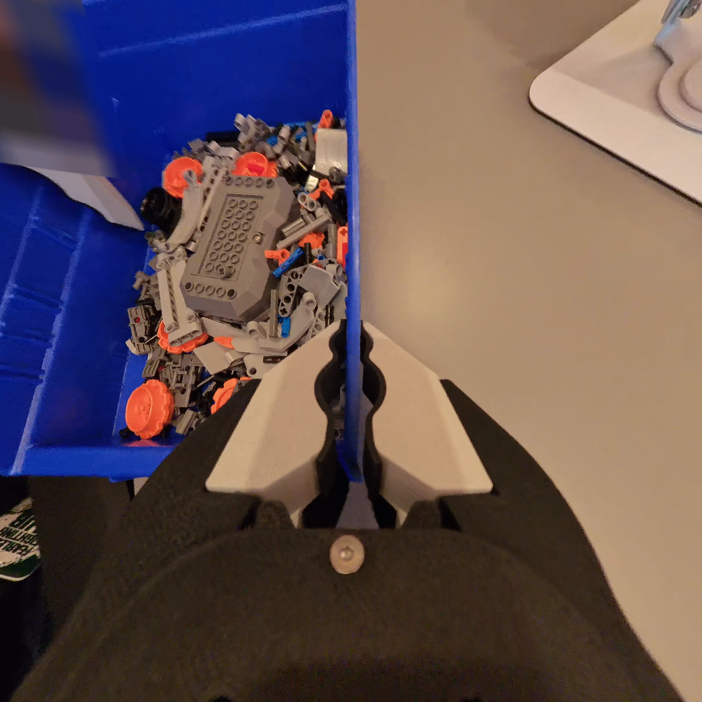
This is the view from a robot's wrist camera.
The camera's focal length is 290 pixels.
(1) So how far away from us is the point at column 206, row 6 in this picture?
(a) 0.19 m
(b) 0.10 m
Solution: (a) 0.19 m
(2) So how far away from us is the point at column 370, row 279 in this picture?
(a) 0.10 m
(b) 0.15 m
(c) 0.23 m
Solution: (c) 0.23 m
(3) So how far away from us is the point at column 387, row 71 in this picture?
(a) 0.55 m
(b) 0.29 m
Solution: (b) 0.29 m
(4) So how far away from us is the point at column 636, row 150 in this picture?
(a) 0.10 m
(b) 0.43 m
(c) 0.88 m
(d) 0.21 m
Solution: (d) 0.21 m
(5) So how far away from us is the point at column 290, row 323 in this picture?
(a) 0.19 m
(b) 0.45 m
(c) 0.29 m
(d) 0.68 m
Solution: (a) 0.19 m
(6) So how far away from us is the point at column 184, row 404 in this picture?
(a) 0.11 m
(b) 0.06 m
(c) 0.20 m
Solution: (c) 0.20 m
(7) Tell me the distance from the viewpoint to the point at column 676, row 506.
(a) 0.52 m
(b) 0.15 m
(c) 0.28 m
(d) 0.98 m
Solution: (b) 0.15 m
